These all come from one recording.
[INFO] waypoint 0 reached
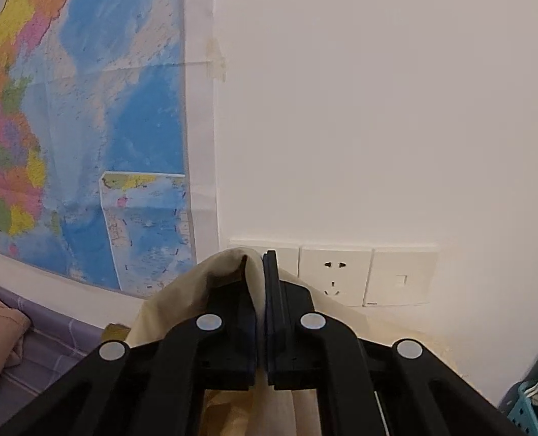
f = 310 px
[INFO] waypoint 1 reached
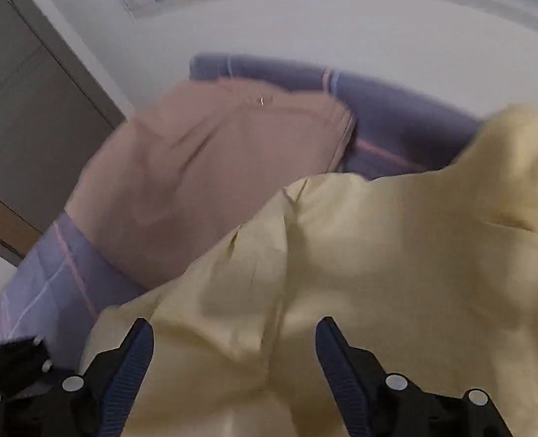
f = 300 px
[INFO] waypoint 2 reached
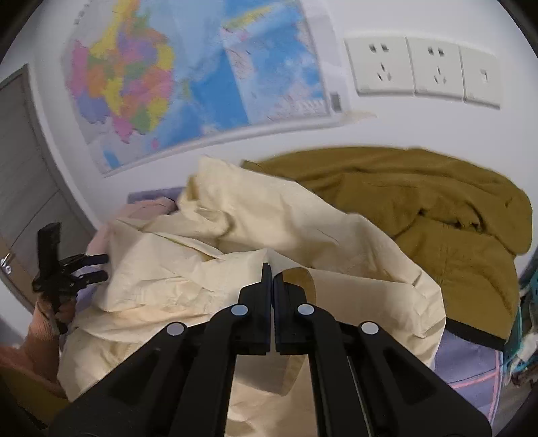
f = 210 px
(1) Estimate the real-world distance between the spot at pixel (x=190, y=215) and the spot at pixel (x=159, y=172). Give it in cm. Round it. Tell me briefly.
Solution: That's roughly 27 centimetres.
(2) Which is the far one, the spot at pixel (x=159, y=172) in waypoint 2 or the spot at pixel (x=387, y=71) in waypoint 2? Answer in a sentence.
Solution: The more distant is the spot at pixel (x=159, y=172) in waypoint 2.
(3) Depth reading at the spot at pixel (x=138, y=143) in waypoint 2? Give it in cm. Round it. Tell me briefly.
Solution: 45 centimetres, roughly.
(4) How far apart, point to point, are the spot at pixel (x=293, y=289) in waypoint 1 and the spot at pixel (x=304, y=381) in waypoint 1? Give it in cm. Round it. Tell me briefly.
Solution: Close to 5 centimetres.
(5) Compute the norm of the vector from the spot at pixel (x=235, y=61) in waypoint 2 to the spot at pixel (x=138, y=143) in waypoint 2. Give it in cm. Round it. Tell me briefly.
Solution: I'd say 35 centimetres.
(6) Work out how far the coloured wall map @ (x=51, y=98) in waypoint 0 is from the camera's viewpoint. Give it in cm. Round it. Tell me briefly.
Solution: Close to 34 centimetres.
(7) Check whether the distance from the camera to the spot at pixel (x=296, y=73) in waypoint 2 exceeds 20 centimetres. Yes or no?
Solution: Yes.
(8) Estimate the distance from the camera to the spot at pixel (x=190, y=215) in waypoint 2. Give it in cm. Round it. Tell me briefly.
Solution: Estimated at 31 centimetres.
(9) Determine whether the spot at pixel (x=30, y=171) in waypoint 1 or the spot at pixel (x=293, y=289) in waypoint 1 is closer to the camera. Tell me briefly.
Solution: I'd say the spot at pixel (x=293, y=289) in waypoint 1.
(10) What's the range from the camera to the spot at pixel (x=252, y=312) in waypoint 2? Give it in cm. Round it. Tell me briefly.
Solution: Close to 8 centimetres.
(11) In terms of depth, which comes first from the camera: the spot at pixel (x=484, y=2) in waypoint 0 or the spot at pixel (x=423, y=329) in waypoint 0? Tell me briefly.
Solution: The spot at pixel (x=484, y=2) in waypoint 0 is closest.
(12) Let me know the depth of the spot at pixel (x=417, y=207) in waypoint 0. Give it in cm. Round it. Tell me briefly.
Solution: About 34 centimetres from the camera.
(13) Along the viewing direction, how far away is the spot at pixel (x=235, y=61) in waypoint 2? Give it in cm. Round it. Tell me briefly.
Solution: Close to 26 centimetres.
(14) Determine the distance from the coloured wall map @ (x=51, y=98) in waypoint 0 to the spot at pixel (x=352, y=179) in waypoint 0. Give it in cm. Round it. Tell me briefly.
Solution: I'd say 42 centimetres.
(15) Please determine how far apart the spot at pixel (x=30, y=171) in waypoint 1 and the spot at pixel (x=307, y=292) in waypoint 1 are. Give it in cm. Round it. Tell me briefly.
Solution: Close to 125 centimetres.
